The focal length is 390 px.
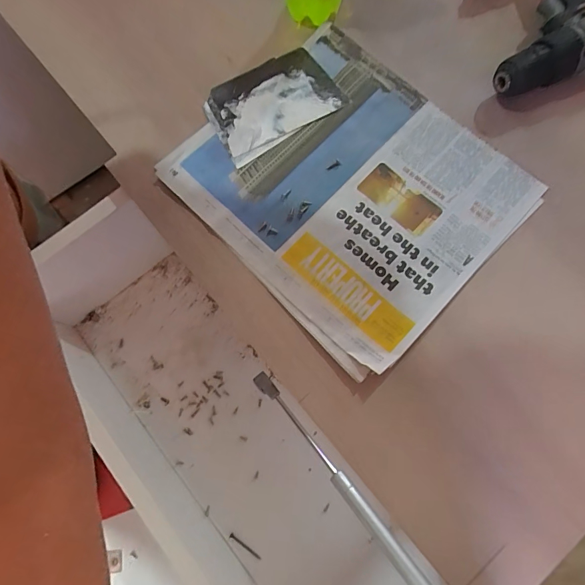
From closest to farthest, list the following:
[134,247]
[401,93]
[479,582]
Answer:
[479,582] → [401,93] → [134,247]

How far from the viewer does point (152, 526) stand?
42.1cm

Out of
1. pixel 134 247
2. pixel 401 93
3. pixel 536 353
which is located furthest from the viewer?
pixel 134 247

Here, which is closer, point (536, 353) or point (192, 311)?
point (536, 353)

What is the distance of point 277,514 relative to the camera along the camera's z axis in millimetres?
505

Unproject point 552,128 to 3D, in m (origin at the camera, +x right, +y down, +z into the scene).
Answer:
(0.284, -0.178, 0.427)

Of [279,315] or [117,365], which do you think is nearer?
[279,315]

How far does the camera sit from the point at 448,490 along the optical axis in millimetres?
348

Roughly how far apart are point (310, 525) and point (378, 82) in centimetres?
53.9

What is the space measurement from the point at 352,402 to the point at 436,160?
0.265m

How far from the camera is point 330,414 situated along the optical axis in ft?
1.200

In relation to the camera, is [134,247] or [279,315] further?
[134,247]

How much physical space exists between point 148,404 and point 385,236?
1.268 feet

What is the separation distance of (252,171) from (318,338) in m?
0.189

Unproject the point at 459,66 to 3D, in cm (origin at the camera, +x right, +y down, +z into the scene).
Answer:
(20.7, -28.0, 48.4)

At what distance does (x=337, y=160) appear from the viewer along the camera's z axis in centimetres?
41.0

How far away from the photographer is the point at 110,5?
23.65 inches

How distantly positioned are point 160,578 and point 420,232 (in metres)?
0.523

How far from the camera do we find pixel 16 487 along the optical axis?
188 millimetres

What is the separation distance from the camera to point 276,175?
1.348ft

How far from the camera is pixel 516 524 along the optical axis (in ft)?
1.110

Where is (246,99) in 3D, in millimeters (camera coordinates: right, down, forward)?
(-50, -212, 431)

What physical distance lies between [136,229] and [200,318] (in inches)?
5.90
